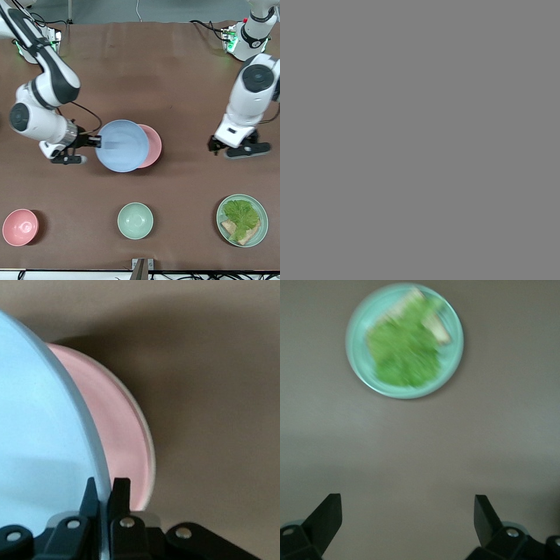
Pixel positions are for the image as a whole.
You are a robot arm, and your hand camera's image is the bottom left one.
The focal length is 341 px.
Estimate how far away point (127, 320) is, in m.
0.284
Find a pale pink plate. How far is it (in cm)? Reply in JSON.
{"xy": [116, 424], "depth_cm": 26.8}
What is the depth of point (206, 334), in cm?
26.2
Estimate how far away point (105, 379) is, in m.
0.248
